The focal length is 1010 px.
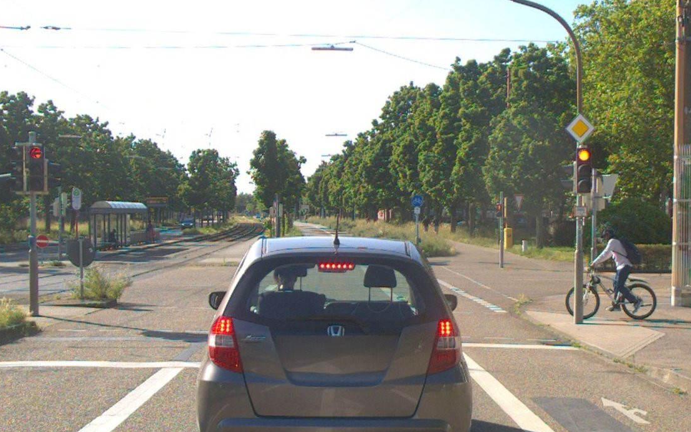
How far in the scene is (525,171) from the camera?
52171 millimetres

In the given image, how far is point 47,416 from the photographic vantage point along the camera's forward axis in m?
8.64

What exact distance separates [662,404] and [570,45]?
5224 cm

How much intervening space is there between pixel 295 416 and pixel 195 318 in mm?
13509

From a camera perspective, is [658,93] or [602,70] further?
[602,70]

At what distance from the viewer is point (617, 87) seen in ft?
191

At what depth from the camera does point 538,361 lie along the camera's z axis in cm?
1308

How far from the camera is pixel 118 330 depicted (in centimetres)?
1650

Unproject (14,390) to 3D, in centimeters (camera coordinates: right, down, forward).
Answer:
(-332, 167, 1012)

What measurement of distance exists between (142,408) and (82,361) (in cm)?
365

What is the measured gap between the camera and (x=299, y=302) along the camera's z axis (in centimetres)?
731

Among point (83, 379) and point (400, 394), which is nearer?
point (400, 394)

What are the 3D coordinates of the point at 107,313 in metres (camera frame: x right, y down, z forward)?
(-4.70, 1.84, 19.92)

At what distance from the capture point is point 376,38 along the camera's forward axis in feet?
72.0

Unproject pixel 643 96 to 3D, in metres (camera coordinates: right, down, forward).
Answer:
(16.72, -6.37, 56.31)

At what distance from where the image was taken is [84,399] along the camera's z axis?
9.55m

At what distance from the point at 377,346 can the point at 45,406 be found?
4.63m

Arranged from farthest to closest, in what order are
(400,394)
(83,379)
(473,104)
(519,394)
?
1. (473,104)
2. (83,379)
3. (519,394)
4. (400,394)

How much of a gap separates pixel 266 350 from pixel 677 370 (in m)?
7.20

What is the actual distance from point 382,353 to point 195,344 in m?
9.07

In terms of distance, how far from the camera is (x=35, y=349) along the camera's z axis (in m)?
13.9

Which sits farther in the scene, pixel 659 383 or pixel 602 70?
pixel 602 70

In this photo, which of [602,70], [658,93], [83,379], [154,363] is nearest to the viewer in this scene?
[83,379]
